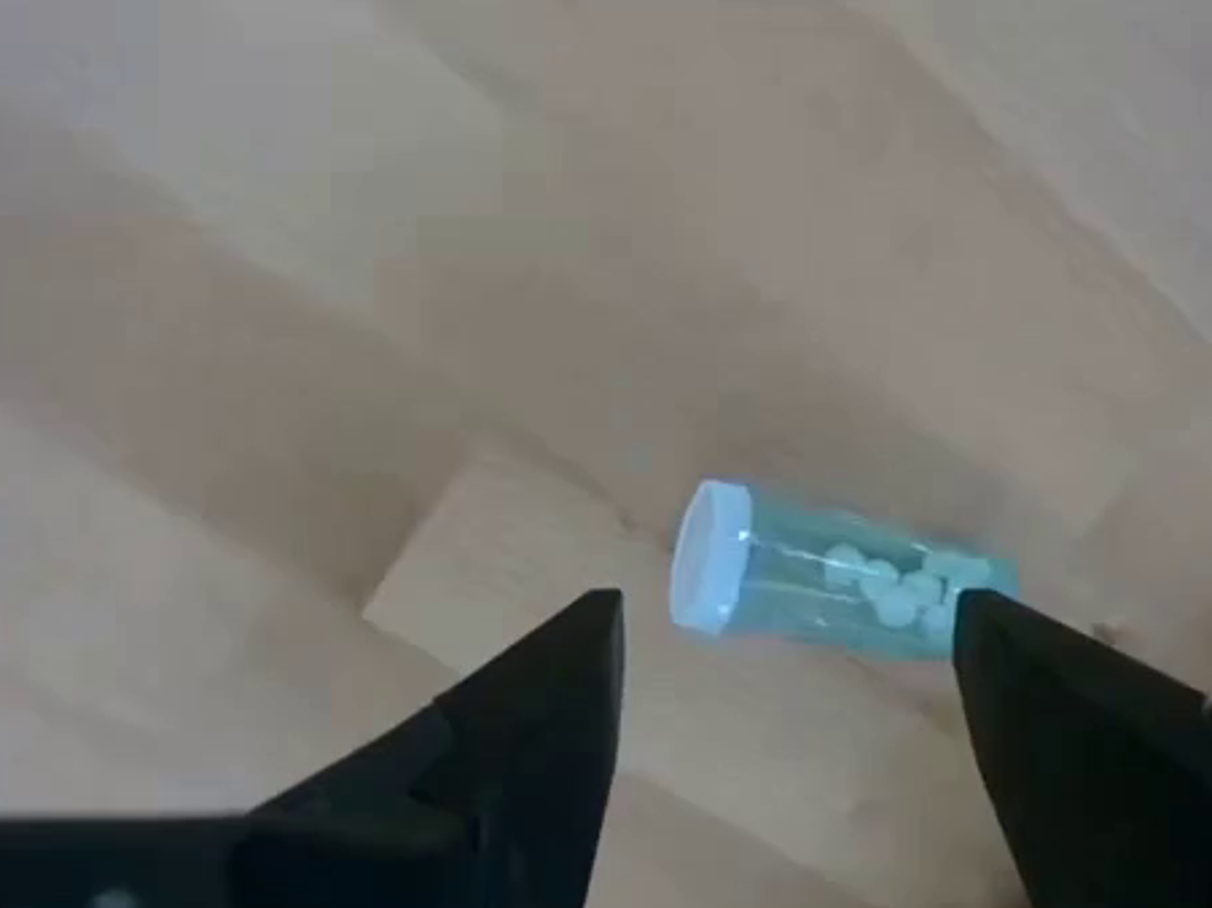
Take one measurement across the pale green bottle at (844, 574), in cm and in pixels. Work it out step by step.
Real span ≈ 2.5 cm
Edge pixels: (825, 644), (861, 517)
Apparent span = sqrt((861 - 825)^2 + (644 - 517)^2) = 132 px
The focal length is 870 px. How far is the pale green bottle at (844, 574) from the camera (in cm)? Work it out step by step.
Depth = focal length * real span / apparent span = 870 * 2.5 / 132 = 16.5 cm
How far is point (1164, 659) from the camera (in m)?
0.189
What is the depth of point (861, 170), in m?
0.150
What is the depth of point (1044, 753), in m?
0.086
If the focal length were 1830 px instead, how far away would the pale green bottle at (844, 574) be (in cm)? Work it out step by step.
Depth = focal length * real span / apparent span = 1830 * 2.5 / 132 = 34.7 cm
